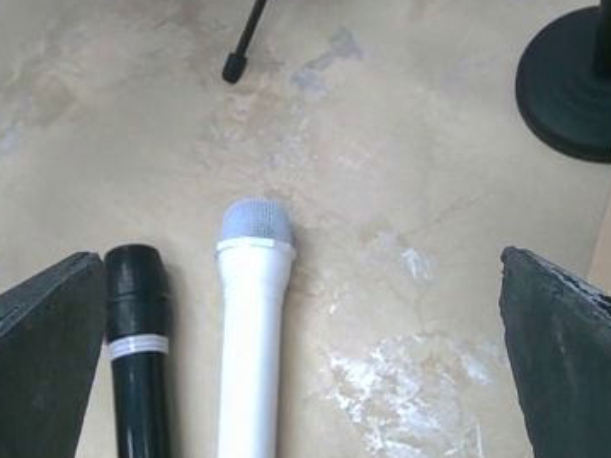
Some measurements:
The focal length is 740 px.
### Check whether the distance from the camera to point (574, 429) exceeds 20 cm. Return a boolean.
false

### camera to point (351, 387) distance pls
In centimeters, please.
43.9 cm

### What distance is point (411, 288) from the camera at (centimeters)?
45.1 cm

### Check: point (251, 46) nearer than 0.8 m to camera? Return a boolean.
true

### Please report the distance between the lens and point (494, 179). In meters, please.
0.462 m

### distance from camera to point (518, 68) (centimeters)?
47.5 cm

